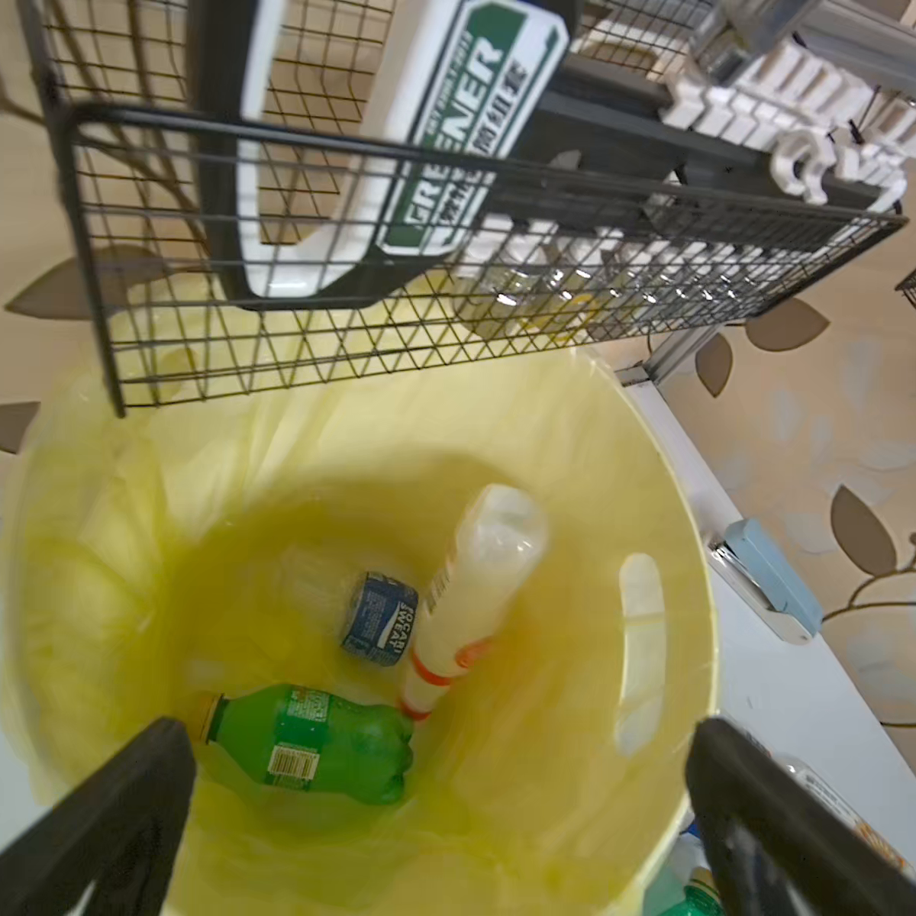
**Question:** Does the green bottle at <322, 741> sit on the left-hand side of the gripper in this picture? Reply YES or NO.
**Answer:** YES

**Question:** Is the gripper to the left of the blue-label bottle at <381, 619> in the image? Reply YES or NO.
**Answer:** NO

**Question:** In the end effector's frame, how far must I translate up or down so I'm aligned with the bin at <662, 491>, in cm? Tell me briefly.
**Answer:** Move 3.8 centimeters down.

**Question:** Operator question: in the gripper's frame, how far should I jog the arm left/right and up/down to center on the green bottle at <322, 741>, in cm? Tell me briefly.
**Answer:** You'd move 7.6 centimeters to the left and 21.2 centimeters down.

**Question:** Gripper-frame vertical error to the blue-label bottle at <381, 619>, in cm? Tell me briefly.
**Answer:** The gripper should go 18.0 centimeters down.

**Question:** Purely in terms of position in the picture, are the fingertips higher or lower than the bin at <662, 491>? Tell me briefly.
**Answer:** The fingertips are lower in the picture.

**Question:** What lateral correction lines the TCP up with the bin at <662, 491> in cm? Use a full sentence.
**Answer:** Compared with the fingertips, the bin sits off to the side by 10.7 centimeters to the right.

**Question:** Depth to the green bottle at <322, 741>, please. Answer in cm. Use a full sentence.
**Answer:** Relative to the camera, the green bottle at <322, 741> sits at a depth of 32.7 centimeters.

